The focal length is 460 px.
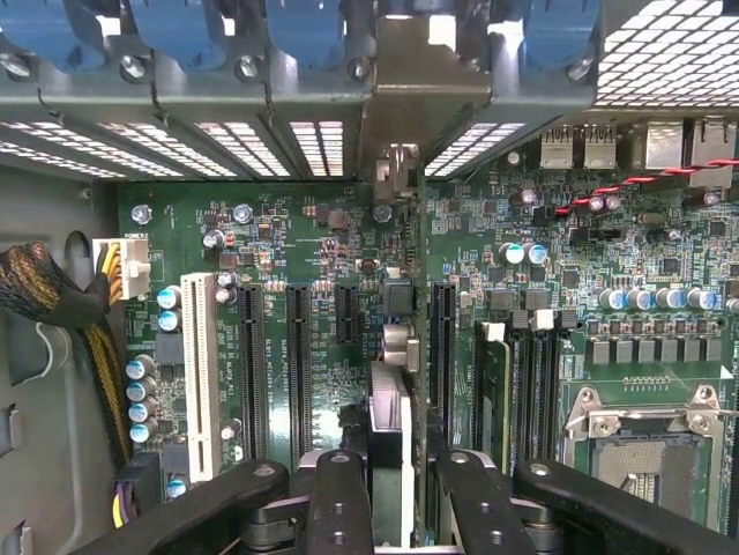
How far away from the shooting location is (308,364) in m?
0.195

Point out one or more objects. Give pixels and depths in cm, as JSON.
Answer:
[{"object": "gpu", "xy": [394, 445], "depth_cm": 12.1}, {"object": "pale metal bracket", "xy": [416, 82], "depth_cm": 8.2}, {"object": "blue clips", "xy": [313, 30], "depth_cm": 7.2}, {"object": "big green motherboard", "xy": [346, 244], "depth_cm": 19.3}]

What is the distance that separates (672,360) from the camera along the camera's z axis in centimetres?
19.8

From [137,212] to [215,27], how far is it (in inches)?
5.32

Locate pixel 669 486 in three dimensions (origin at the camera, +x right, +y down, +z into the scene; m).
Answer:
(0.139, 0.094, 0.208)

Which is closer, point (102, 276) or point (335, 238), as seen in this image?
point (102, 276)

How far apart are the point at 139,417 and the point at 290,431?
6.3 centimetres

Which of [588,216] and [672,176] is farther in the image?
[588,216]

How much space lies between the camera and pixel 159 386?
0.633 ft

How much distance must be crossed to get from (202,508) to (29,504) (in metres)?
0.103

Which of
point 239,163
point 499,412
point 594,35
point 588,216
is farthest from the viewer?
point 588,216

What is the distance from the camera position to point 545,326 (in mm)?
182

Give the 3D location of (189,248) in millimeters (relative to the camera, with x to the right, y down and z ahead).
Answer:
(-75, -15, 190)

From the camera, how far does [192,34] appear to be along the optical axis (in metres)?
0.070

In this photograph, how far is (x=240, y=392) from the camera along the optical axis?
195 mm

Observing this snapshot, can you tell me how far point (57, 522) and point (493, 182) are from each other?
20.9 centimetres

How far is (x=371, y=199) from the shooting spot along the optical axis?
0.630ft

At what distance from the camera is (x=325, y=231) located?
0.630 ft
